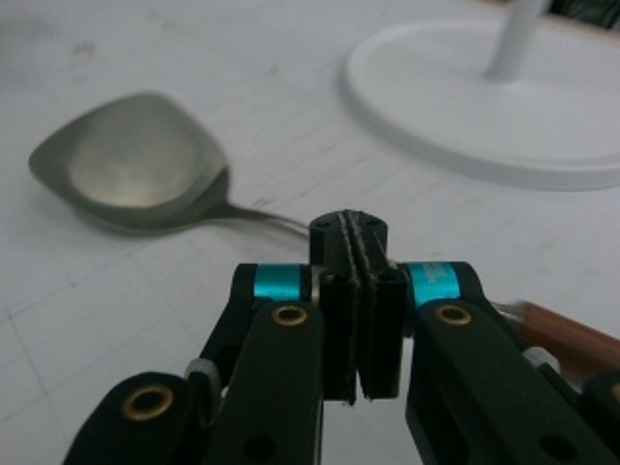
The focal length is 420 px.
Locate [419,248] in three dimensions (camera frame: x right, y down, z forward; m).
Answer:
(0.048, 0.007, 0.186)

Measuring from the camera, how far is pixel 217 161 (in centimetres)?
22.7

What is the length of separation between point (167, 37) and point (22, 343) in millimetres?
285

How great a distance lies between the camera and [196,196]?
0.674 ft

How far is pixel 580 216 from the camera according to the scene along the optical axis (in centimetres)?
20.3

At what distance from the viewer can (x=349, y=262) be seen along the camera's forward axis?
0.080 metres

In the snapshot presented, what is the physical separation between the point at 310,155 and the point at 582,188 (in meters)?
0.140

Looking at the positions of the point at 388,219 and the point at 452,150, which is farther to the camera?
the point at 452,150

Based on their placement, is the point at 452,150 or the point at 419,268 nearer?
the point at 419,268

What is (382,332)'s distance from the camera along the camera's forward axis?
7.4cm

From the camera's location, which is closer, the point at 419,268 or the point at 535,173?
the point at 419,268

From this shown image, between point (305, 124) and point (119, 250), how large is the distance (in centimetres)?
13.1

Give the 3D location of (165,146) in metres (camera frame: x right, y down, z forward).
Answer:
(-0.078, -0.047, 0.226)

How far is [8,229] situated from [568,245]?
254 mm

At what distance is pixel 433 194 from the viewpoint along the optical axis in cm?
21.2

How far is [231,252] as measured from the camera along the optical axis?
0.594 feet

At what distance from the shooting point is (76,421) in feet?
0.427
